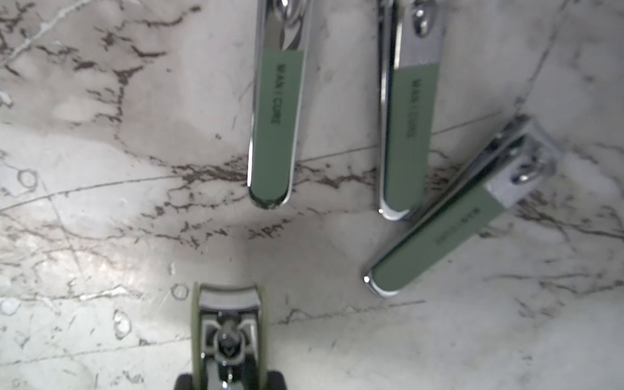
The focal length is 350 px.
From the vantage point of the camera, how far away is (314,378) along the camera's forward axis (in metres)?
0.119

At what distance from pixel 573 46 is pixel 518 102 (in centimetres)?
1.7

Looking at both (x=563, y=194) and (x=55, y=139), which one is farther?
(x=563, y=194)

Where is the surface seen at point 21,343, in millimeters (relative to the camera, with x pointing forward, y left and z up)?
(94, 94, -46)

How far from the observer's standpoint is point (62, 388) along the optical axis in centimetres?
10.1

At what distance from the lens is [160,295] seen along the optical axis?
101mm

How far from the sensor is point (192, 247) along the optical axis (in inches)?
3.90

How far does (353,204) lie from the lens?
0.106m

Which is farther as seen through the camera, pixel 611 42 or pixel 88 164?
pixel 611 42

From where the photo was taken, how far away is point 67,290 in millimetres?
94

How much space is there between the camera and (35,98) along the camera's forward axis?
0.079 meters

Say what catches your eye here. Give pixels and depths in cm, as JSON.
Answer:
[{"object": "clippers", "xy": [274, 89], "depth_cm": 8.4}]

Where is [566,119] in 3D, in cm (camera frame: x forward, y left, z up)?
(11.3, -6.6, 1.9)

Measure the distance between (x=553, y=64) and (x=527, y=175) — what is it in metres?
0.030

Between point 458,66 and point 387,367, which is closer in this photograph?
point 458,66

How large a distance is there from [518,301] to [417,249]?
0.042m

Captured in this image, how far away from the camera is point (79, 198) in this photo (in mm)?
88

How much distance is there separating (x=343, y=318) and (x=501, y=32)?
0.085m
